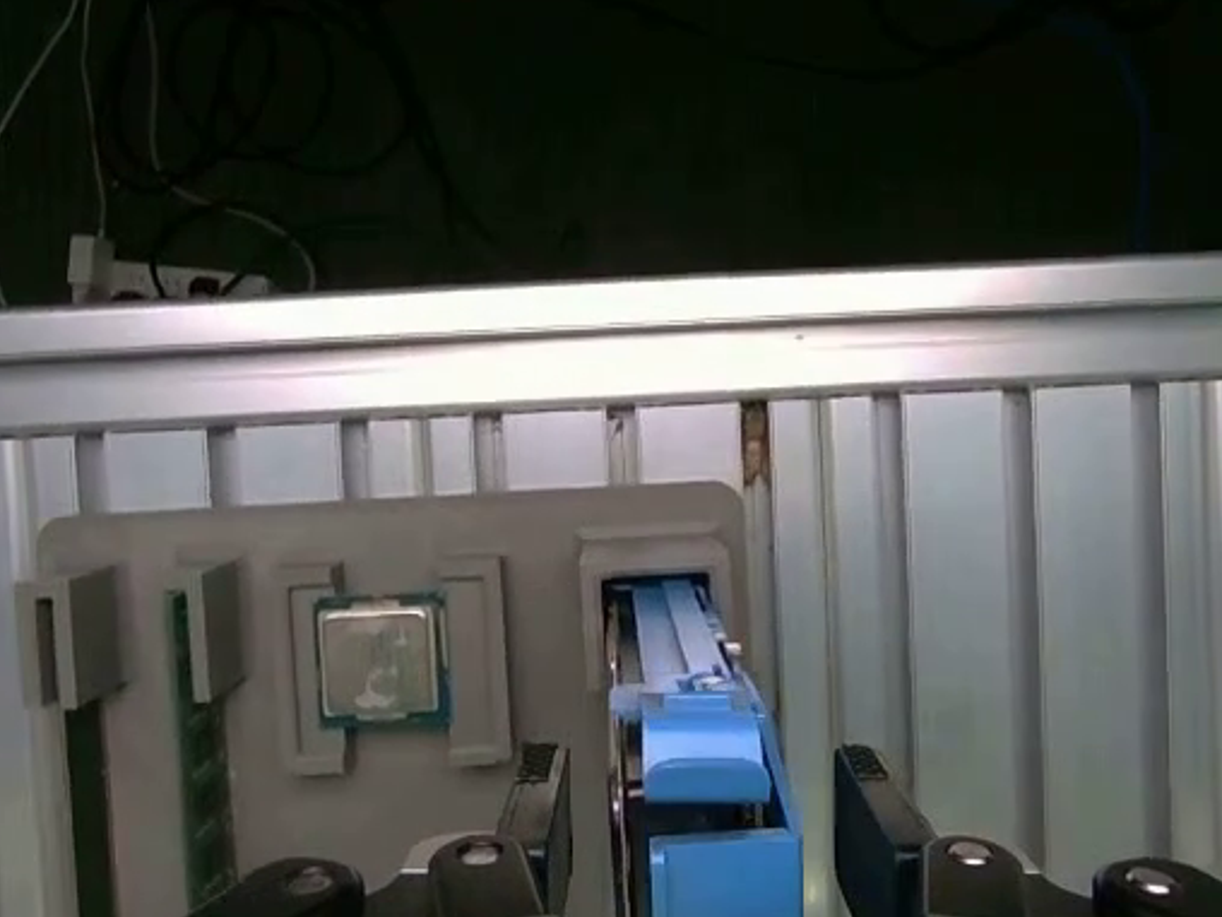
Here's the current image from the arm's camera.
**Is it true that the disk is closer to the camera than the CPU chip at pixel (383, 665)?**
yes

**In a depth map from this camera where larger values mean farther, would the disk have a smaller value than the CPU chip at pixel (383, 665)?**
yes

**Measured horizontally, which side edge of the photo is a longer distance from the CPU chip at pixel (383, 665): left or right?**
right

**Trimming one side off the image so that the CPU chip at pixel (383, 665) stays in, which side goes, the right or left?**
right

